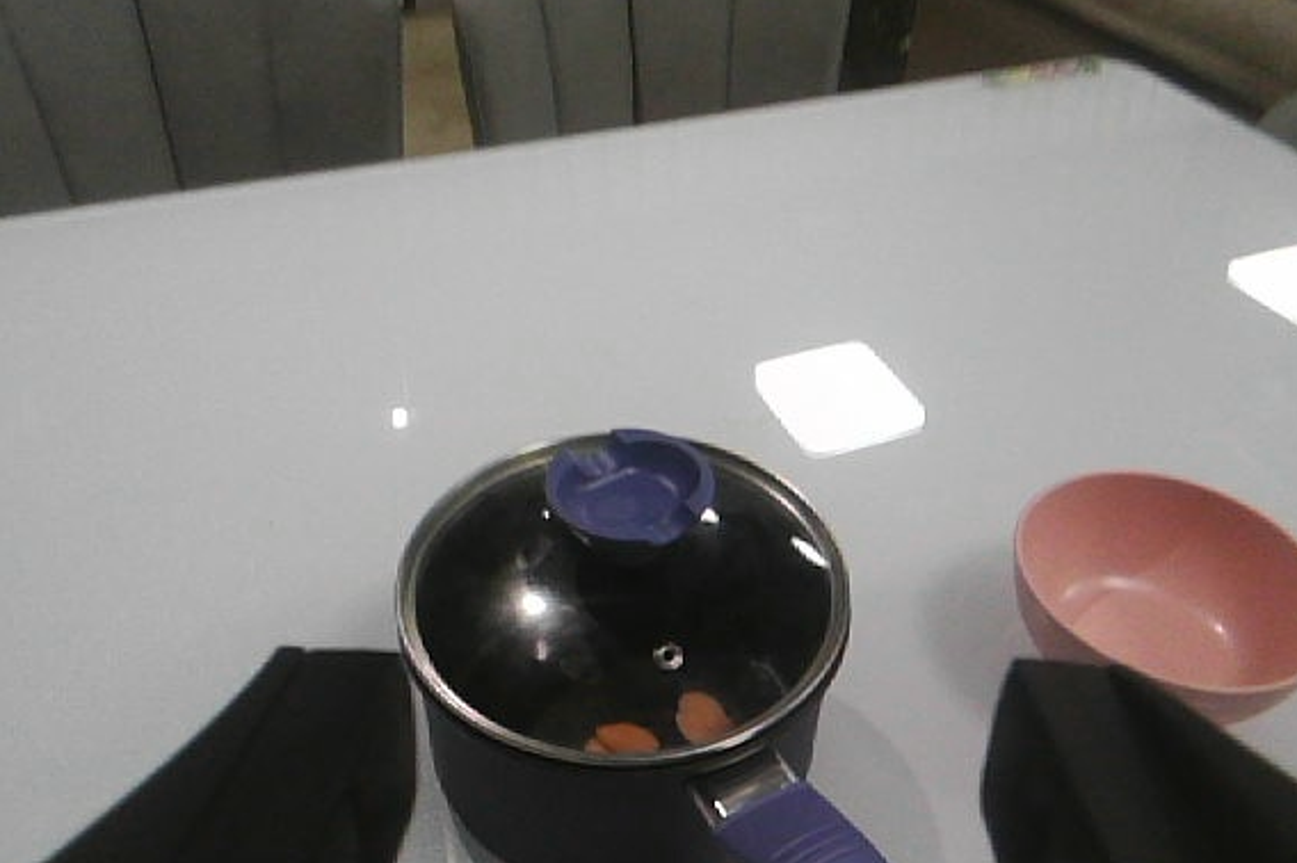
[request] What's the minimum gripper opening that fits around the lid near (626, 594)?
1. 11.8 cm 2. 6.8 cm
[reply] 1
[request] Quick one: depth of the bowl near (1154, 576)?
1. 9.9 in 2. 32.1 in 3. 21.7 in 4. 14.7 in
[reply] 3
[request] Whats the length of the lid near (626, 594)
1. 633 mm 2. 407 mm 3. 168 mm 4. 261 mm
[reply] 3
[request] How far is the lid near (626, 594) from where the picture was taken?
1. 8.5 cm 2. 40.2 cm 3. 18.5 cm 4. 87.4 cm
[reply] 2
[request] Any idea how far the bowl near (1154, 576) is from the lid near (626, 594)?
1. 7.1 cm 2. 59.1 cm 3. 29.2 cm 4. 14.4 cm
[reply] 3
